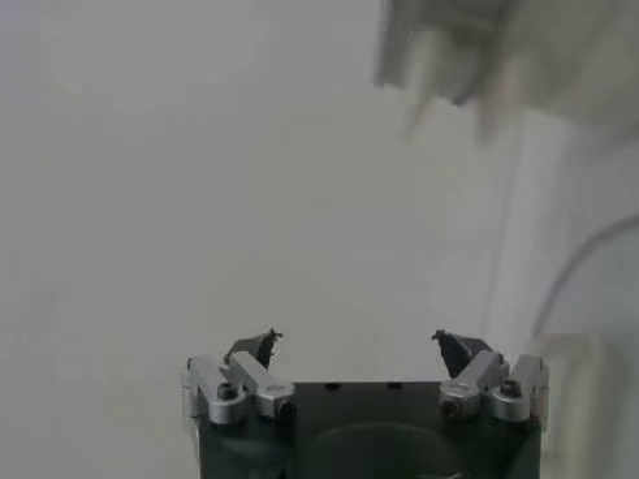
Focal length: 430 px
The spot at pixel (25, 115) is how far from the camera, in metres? 0.555 m.
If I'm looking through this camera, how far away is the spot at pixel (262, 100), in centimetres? 59.3 cm.
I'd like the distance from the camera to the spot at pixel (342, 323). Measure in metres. 0.595 m.
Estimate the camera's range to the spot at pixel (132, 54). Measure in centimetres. 57.1 cm.
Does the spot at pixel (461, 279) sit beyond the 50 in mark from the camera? No.
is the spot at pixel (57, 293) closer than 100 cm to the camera Yes.
